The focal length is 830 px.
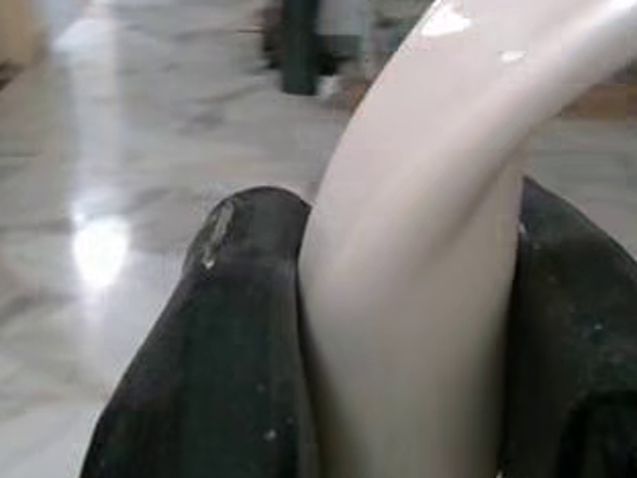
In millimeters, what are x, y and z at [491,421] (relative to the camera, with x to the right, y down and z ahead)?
(16, 17, 78)

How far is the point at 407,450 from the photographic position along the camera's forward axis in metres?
0.075

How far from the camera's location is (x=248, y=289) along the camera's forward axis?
0.066 metres

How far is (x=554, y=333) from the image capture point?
0.066 m

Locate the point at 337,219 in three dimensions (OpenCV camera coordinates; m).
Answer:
(0.002, -0.002, 0.068)

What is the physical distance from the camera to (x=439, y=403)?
0.238ft

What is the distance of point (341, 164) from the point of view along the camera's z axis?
0.228 feet

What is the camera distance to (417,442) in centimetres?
7.5

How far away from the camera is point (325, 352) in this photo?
2.77 inches

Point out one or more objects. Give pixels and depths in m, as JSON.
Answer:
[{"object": "curved cream dustpan handle", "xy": [464, 166], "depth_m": 0.062}]

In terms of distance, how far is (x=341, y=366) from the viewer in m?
0.070
